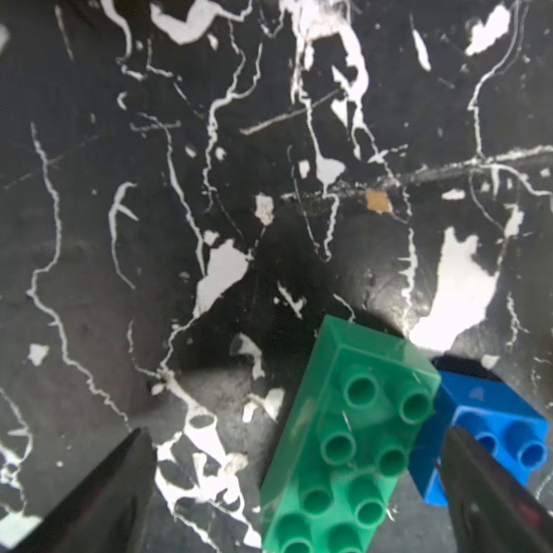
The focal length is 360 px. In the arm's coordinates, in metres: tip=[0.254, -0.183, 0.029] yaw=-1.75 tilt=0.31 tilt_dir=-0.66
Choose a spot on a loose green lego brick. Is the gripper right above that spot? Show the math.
Loose green lego brick: pixel (349, 448)
Going straight down, the gripper lands at: (300, 445)
Gap right in the image ~ 0.012 m
Gap up in the image ~ 0.001 m
Image right, in the arm's axes = (cos(yaw), sin(yaw)) = (cos(-1.75), sin(-1.75)) = (-0.178, -0.984)
Image up, in the arm's axes = (-sin(yaw), cos(yaw)) = (0.984, -0.178)
Move = gap right * image right + gap up * image up = 0.012 * (-0.178, -0.984) + 0.001 * (0.984, -0.178) = (-0.001, -0.012) m
Target = tip + move = (0.254, -0.183) + (-0.001, -0.012) = (0.253, -0.195) m
Length of the move = sqrt((-0.001)**2 + (-0.012)**2) = 0.012 m
Lined up (within 0.02 m)? 0.012 < 0.02, so yes
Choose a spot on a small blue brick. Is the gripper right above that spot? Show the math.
Small blue brick: pixel (498, 432)
Going straight down, the gripper lands at: (300, 445)
Gap right in the image ~ 0.057 m
Gap up in the image ~ -0.001 m
Image right, in the arm's axes = (cos(yaw), sin(yaw)) = (cos(-1.75), sin(-1.75)) = (-0.178, -0.984)
Image up, in the arm's axes = (-sin(yaw), cos(yaw)) = (0.984, -0.178)
Move = gap right * image right + gap up * image up = 0.057 * (-0.178, -0.984) + (-0.001) * (0.984, -0.178) = (-0.011, -0.056) m
Target = tip + move = (0.254, -0.183) + (-0.011, -0.056) = (0.243, -0.239) m
Length of the move = sqrt((-0.011)**2 + (-0.056)**2) = 0.057 m
Lined up (within 0.02 m)? 0.057 >= 0.02, so no
